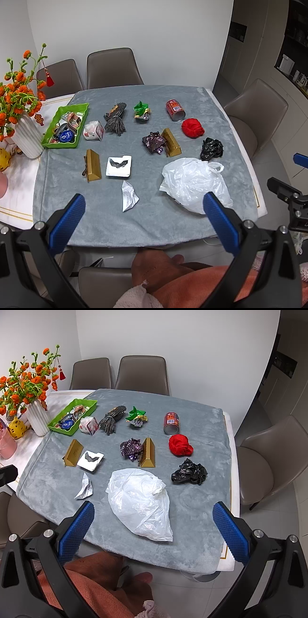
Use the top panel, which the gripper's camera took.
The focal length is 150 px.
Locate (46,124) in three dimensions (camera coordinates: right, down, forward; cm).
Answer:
(-55.2, -15.3, 58.9)

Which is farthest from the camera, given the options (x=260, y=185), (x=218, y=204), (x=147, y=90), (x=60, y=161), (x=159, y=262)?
(x=260, y=185)

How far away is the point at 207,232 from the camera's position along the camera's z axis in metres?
0.371

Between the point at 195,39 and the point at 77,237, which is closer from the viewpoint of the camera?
the point at 77,237

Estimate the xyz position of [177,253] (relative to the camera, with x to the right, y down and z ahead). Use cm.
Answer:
(19.8, 77.5, 93.1)

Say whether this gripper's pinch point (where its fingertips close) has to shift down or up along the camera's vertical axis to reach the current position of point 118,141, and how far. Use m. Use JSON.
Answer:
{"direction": "up", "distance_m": 0.080}

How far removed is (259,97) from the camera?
0.903 meters

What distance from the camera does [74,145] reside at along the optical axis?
488mm

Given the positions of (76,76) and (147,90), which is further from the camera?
(76,76)

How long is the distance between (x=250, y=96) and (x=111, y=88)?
1.084 meters

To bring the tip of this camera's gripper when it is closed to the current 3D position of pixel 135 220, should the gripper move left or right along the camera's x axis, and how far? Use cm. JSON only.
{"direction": "left", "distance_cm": 4.0}

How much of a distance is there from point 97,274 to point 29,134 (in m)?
0.706

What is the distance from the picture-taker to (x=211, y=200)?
103 millimetres

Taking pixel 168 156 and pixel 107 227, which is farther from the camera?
pixel 168 156

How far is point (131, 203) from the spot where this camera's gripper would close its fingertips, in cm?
29.1

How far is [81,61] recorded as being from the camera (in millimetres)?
963

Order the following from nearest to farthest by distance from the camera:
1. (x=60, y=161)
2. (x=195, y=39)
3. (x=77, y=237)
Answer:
(x=77, y=237) < (x=60, y=161) < (x=195, y=39)

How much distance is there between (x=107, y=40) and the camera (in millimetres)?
861

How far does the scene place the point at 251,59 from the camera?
166.2 centimetres

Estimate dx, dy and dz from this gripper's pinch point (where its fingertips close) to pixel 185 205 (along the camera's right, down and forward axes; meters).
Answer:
(0.090, 0.093, 0.214)

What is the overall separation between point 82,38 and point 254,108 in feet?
5.024

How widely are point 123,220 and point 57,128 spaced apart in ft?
1.582

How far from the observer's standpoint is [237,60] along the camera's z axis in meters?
1.997

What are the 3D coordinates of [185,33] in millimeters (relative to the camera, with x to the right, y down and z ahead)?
(287, -1001, 877)

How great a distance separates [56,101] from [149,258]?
3.157ft

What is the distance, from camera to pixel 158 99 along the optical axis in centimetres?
70.0

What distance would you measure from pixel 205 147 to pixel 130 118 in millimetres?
331
